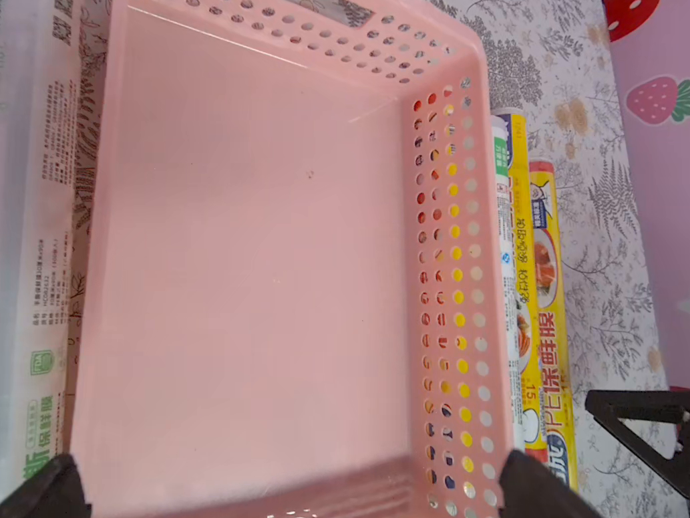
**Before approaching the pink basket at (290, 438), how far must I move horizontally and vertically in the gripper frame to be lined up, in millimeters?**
Left: 6 mm / down: 158 mm.

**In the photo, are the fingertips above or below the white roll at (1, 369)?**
Below.

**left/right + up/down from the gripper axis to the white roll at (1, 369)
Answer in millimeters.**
Left: 120 mm / down: 45 mm.

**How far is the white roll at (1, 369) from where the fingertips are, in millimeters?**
About 147 mm.

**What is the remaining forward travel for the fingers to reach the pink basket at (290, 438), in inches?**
About 5 in.

